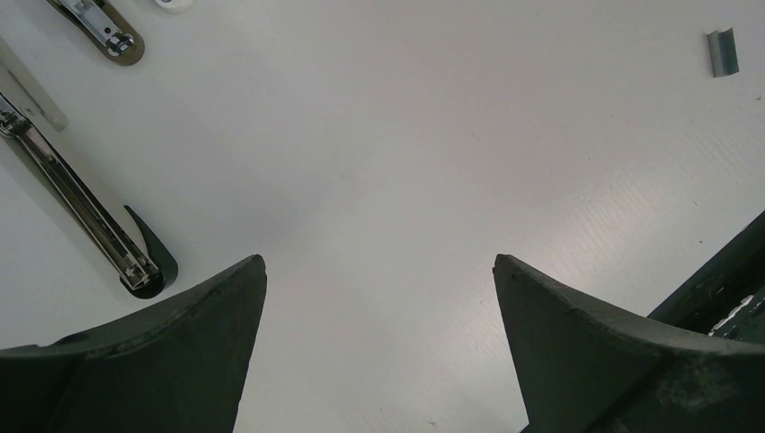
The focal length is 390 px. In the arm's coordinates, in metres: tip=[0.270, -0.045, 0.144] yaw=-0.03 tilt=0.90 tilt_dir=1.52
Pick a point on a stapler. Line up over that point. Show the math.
Stapler: at (32, 121)
Where the gripper would land: (378, 246)
Gap right in the image ≈ -0.227 m
Gap up in the image ≈ 0.085 m
Image right, in the arm's axes = (cos(yaw), sin(yaw)) = (cos(-0.03), sin(-0.03)) = (1.000, -0.030)
Image up, in the arm's axes = (-sin(yaw), cos(yaw)) = (0.030, 1.000)
Move = gap right × image right + gap up × image up = -0.227 × (1.000, -0.030) + 0.085 × (0.030, 1.000) = (-0.224, 0.092) m
New position = tip + move = (0.270, -0.045) + (-0.224, 0.092) = (0.046, 0.047) m
Length of the move = √((-0.224)² + 0.092²) = 0.242 m
Lined up before moving (within 0.02 m)? 0.242 ≥ 0.02, so no
